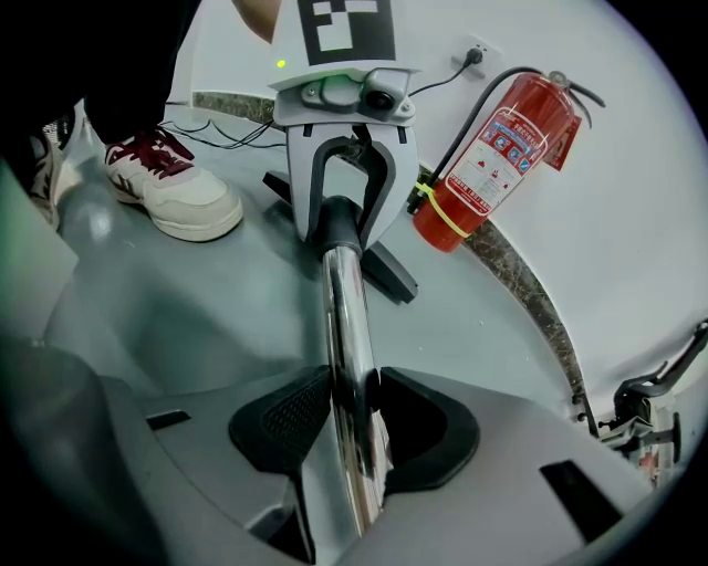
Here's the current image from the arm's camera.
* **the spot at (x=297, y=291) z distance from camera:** 7.2 in
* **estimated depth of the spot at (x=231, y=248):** 6.8 in
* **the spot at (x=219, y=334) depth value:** 5.0 in
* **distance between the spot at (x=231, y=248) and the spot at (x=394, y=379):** 8.5 in
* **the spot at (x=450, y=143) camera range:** 11.5 in
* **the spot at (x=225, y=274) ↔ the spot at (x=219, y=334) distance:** 2.6 in
